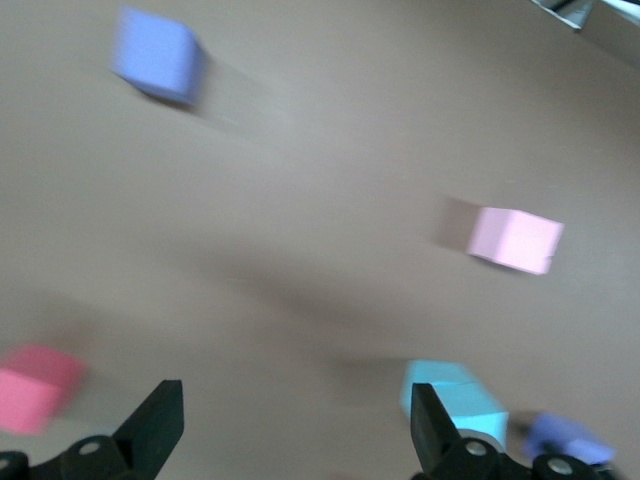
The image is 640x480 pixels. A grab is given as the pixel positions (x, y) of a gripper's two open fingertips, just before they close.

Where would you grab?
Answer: [[496, 274], [526, 202]]

